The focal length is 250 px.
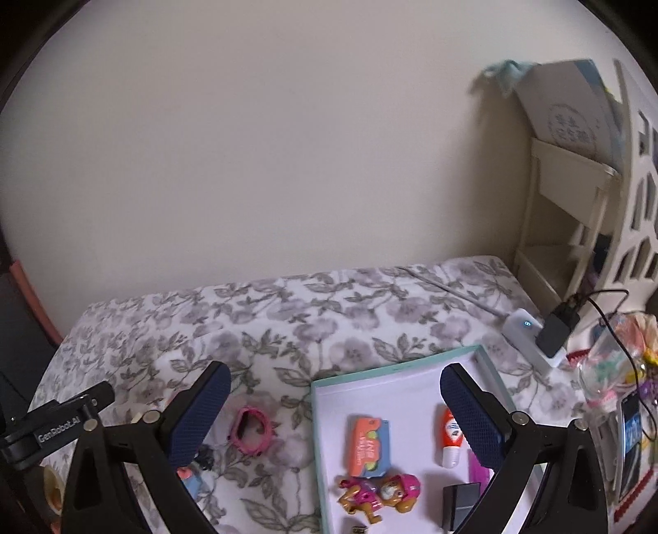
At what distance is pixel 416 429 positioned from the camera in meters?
0.251

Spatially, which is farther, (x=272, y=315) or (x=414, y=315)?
(x=272, y=315)

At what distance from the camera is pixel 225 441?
25.8 centimetres

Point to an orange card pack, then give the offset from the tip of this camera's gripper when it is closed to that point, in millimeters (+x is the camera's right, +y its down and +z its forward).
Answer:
(367, 446), offset (34, 127, 98)

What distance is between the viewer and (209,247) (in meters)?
0.505

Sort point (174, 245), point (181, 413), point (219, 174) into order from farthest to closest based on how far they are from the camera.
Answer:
1. point (174, 245)
2. point (219, 174)
3. point (181, 413)

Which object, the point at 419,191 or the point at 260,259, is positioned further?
the point at 260,259

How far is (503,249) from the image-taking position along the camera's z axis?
503mm

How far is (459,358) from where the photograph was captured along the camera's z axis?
0.305 meters

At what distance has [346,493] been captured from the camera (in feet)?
0.617

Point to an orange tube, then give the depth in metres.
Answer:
(450, 436), 0.217 metres

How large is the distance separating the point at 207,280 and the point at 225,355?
25.3cm

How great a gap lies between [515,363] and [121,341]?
0.777 metres

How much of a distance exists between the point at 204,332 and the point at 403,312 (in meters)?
0.361

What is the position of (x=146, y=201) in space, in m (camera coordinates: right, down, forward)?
(-0.425, -0.201, 0.435)

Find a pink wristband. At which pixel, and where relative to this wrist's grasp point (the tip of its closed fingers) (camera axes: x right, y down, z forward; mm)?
(252,429), offset (-105, 143, 147)

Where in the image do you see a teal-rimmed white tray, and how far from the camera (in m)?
(319, 431), 0.264 m

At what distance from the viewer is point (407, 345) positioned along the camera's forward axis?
0.352 metres

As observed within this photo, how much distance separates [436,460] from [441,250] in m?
0.420

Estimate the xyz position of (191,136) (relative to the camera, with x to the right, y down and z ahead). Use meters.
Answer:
(-0.274, -0.294, 0.366)

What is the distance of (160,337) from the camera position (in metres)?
0.430
